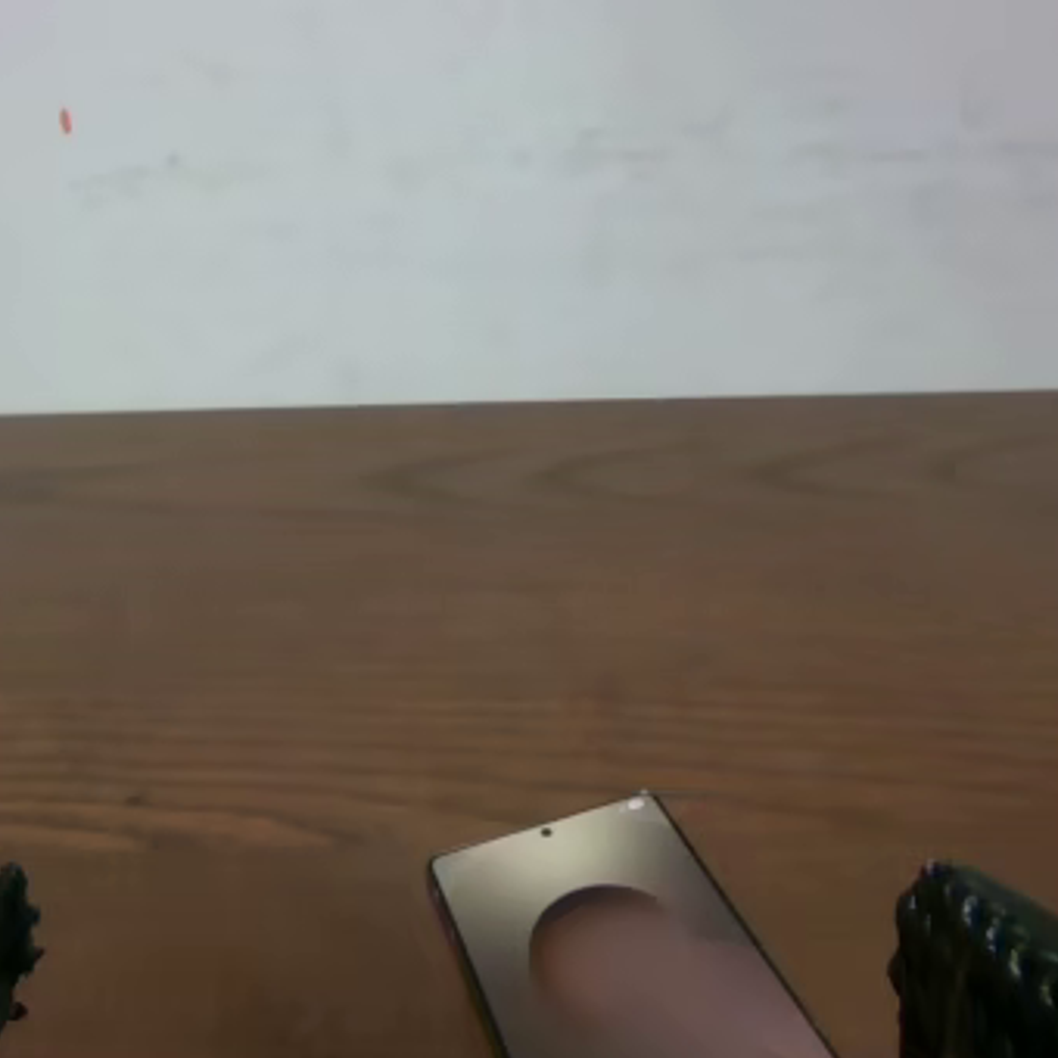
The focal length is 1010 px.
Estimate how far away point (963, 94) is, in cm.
53.5
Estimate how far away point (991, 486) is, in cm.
51.2
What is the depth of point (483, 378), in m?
0.60
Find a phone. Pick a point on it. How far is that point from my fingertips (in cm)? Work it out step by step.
Where the fingertips would meet: at (456, 918), depth ≈ 9.5 cm
Phone: at (648, 1025), depth ≈ 25.4 cm
Forward = object depth - fingertip depth = 25.4 - 9.5 = 15.9 cm
Right of the fingertips ≈ 4.7 cm
Down from the fingertips ≈ 8.3 cm
Distance = sqrt(forward^2 + right^2 + down^2) = sqrt(15.9^2 + 4.7^2 + 8.3^2) = 18.5 cm
